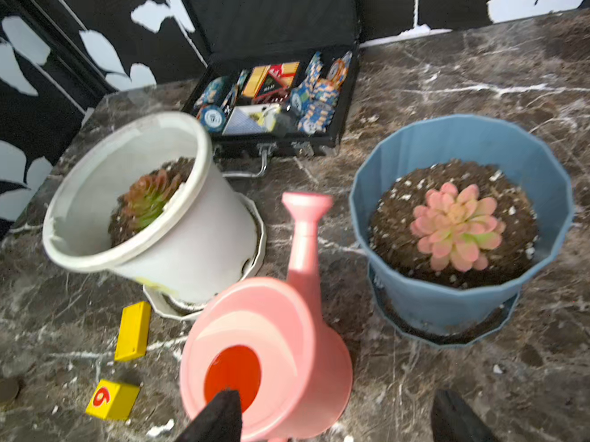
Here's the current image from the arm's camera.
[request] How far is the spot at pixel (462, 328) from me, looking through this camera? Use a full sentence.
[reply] The camera sees the spot at pixel (462, 328) at a depth of 236 mm.
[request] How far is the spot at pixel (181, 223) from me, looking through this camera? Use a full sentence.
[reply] The camera sees the spot at pixel (181, 223) at a depth of 263 mm.
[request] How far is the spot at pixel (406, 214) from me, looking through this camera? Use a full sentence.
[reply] The camera sees the spot at pixel (406, 214) at a depth of 236 mm.
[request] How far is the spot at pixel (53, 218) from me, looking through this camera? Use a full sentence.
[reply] The camera sees the spot at pixel (53, 218) at a depth of 310 mm.
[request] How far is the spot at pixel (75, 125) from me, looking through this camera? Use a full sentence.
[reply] The camera sees the spot at pixel (75, 125) at a depth of 761 mm.
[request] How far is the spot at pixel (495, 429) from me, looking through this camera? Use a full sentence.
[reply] The camera sees the spot at pixel (495, 429) at a depth of 212 mm.
